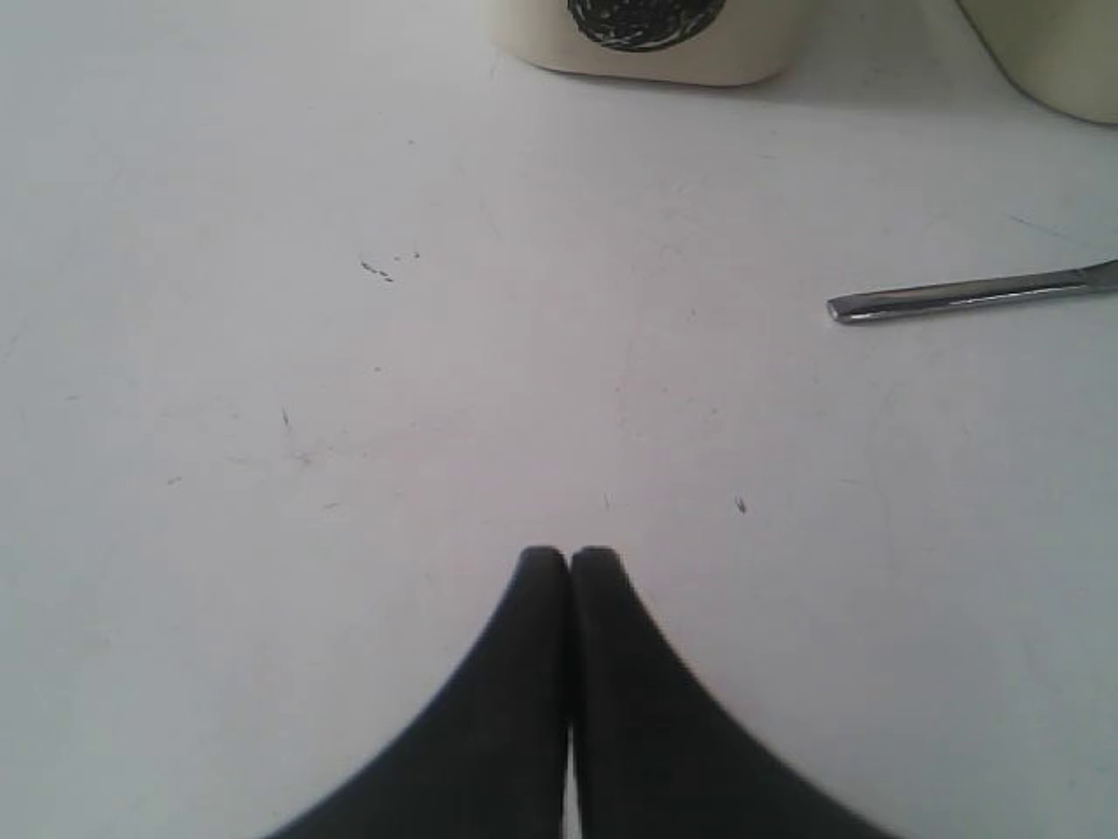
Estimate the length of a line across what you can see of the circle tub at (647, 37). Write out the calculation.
Actual span ≈ 13.9 cm
Opposite edges: (496, 42), (797, 42)
Apparent span = 797 - 496 = 301 px
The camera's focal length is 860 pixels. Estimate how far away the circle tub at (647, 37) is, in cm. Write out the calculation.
Depth = focal length * actual span / apparent span = 860 * 13.9 / 301 = 39.7 cm
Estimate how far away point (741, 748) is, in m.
0.071
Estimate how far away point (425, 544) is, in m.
0.234
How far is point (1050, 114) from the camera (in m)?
0.431
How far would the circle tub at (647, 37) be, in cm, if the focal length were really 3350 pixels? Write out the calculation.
Depth = focal length * actual span / apparent span = 3350 * 13.9 / 301 = 154.7 cm
